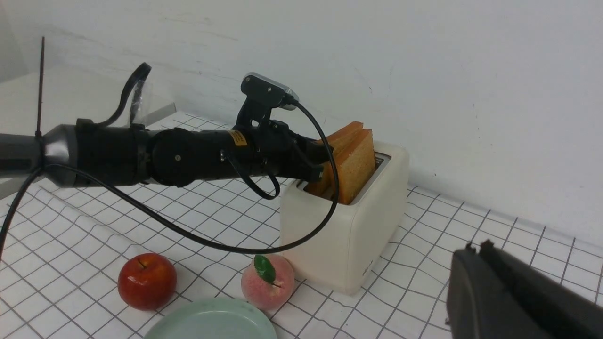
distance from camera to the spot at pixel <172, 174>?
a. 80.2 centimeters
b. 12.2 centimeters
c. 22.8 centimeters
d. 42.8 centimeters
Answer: d. 42.8 centimeters
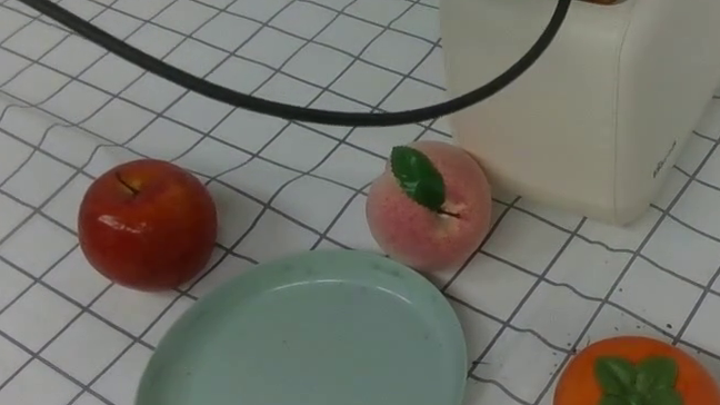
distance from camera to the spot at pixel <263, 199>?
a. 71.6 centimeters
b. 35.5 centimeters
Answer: a. 71.6 centimeters
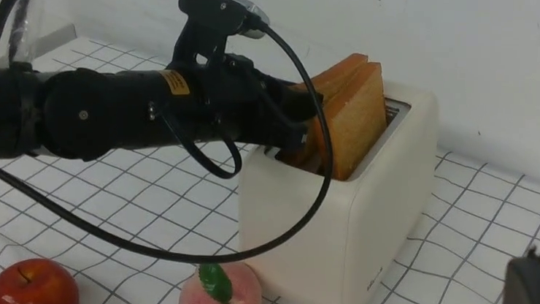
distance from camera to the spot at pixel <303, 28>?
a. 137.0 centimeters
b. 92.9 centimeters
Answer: b. 92.9 centimeters
